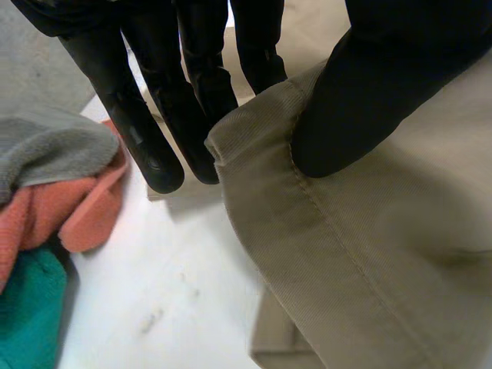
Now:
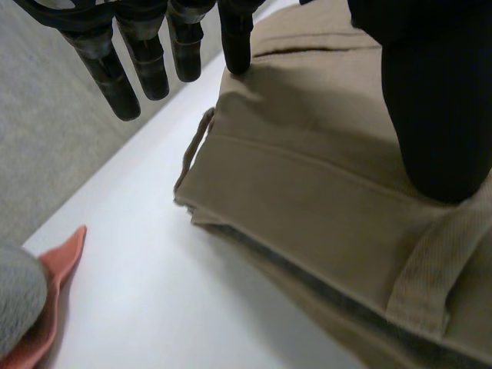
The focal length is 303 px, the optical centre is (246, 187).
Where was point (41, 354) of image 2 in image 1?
[124, 168]
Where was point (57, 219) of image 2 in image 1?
[92, 107]
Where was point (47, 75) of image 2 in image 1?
out of view
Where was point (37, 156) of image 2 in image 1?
[67, 52]
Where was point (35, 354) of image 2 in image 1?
[121, 167]
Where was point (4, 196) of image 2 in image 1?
[47, 87]
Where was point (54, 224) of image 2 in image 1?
[91, 111]
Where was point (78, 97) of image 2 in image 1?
out of view
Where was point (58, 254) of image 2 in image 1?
[109, 124]
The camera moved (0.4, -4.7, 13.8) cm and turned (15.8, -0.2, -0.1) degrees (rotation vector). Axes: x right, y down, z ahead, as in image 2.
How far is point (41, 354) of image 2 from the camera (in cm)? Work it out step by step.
Same point in image 1: (124, 168)
Lens distortion: small
Without the rotation = (124, 168) rotated by (-15.8, 0.2, 0.1) degrees = (123, 252)
Disparity in y = 252 - 354 = -102 px
Pixels from centre = 252 - 187 = 65 px
Depth = (focal length · move down - pixels from centre · move ahead) / disparity = (303 · (-4.7) - 65 · 13.8) / (-102) = (-1424.1 - 897) / (-102) = -2321.1 / (-102) = 22.8 cm
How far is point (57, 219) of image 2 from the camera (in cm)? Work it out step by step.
Same point in image 1: (92, 107)
Lens distortion: small
Without the rotation = (92, 107) rotated by (-15.8, 0.2, 0.1) degrees = (98, 192)
Disparity in x = 98 - 57 = 41 px
Pixels from centre = 98 - 246 = -148 px
Depth = (focal length · move right - pixels from centre · move ahead) / disparity = (303 · 0.4 - (-148) · 13.8) / 41 = (121.2 - (-2042.4)) / 41 = 2163.6 / 41 = 52.8 cm
